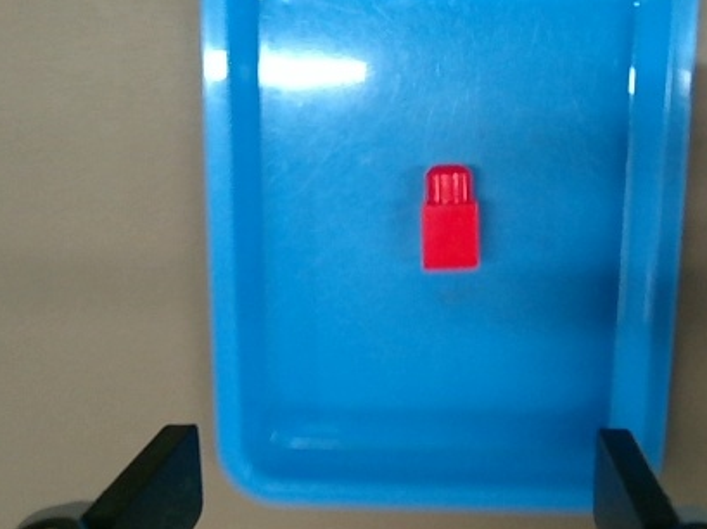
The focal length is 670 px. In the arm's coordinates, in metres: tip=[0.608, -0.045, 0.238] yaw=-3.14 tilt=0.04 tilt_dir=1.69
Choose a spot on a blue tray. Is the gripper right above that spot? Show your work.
Blue tray: pixel (377, 52)
Where the gripper would land: (421, 267)
Gap right in the image ≈ -0.022 m
Gap up in the image ≈ 0.127 m
Image right, in the arm's axes = (cos(yaw), sin(yaw)) = (cos(-3.14), sin(-3.14)) = (-1.000, -0.002)
Image up, in the arm's axes = (-sin(yaw), cos(yaw)) = (0.002, -1.000)
Move = gap right × image right + gap up × image up = -0.022 × (-1.000, -0.002) + 0.127 × (0.002, -1.000) = (0.022, -0.127) m
New position = tip + move = (0.608, -0.045) + (0.022, -0.127) = (0.630, -0.172) m
Distance to move = √(0.022² + (-0.127)²) = 0.129 m
Lined up (within 0.02 m)? 0.129 ≥ 0.02, so no
